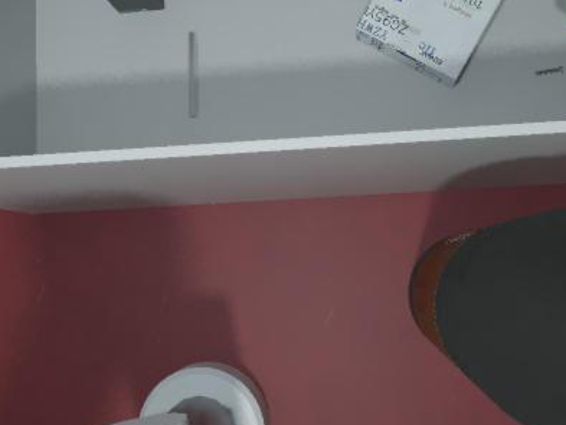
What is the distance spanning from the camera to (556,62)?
1.647ft

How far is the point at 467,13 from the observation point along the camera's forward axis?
48.4 cm

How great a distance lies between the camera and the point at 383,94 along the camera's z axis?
0.512 metres

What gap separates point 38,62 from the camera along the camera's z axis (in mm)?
540

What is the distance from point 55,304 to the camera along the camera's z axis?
52.7 centimetres

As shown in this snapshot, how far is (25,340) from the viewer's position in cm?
52.7

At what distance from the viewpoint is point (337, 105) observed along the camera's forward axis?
51.5 centimetres

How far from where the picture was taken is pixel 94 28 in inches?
21.15

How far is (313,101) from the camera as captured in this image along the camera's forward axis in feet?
1.696
